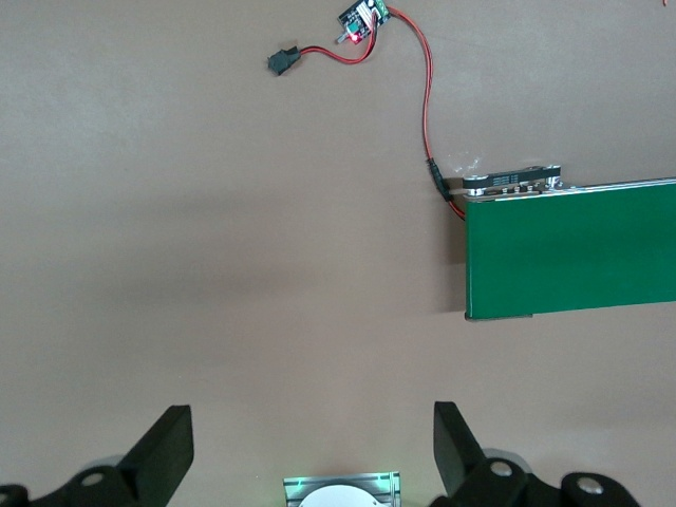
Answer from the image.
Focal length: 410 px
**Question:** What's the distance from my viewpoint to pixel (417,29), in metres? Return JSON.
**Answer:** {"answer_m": 0.466}

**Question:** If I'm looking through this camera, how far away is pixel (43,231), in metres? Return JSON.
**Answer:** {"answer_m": 0.547}

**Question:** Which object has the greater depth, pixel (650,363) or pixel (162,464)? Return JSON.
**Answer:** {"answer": "pixel (650,363)"}

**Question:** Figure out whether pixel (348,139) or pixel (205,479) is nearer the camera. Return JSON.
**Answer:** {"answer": "pixel (348,139)"}

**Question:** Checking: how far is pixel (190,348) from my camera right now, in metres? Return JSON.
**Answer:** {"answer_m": 0.605}

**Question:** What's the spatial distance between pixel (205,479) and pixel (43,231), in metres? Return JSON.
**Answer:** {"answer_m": 0.465}

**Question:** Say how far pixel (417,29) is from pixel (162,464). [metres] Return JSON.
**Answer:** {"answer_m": 0.494}

